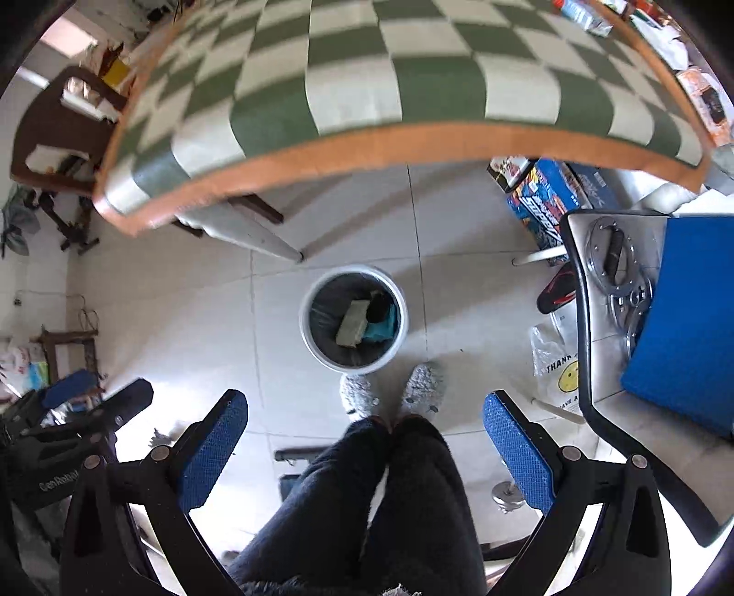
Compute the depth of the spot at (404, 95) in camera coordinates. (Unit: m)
0.178 m

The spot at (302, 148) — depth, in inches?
8.8 in

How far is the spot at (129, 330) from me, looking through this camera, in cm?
108.9 cm

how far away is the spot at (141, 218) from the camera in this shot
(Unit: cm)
27.9 cm

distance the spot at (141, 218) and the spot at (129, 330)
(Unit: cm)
124.1 cm

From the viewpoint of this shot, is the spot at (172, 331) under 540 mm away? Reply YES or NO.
NO

